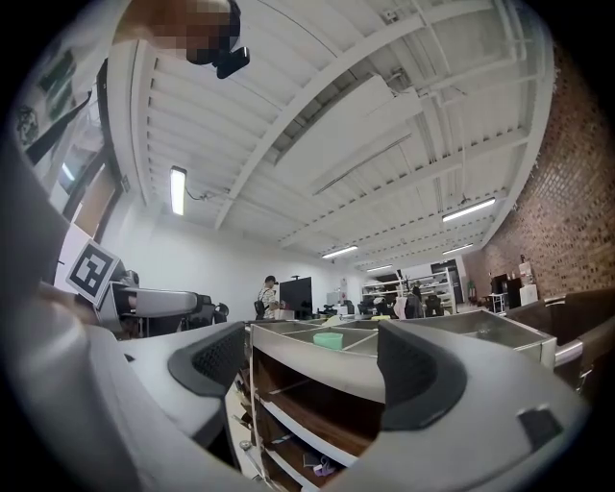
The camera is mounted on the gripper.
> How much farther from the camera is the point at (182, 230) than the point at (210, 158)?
1.04 m
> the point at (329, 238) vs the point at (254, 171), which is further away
the point at (329, 238)
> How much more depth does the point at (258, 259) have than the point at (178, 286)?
1.41 m
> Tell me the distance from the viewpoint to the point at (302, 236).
3.67 m
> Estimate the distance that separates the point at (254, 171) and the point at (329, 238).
2.83 m
